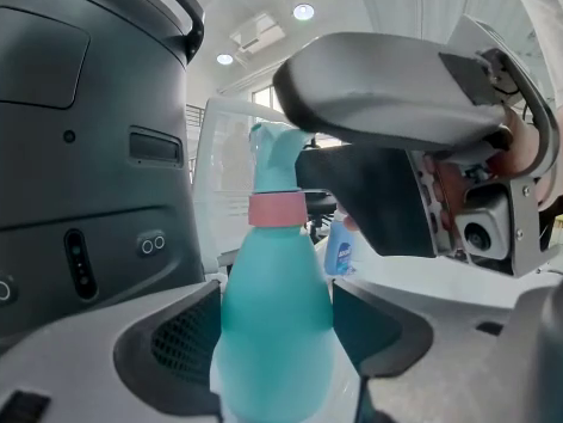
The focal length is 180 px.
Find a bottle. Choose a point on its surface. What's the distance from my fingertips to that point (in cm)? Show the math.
Where the fingertips would meet: pixel (285, 279), depth ≈ 11.0 cm
Bottle: pixel (274, 351), depth ≈ 6.9 cm
Ahead = object depth - fingertip depth = 6.9 - 11.0 = -4.1 cm
Right of the fingertips ≈ -0.7 cm
Down from the fingertips ≈ 1.9 cm
Total distance = sqrt(ahead^2 + right^2 + down^2) = sqrt((-4.1)^2 + (-0.7)^2 + 1.9^2) = 4.6 cm
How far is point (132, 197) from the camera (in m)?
0.228
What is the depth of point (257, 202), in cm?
8.3
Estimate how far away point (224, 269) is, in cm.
57.3
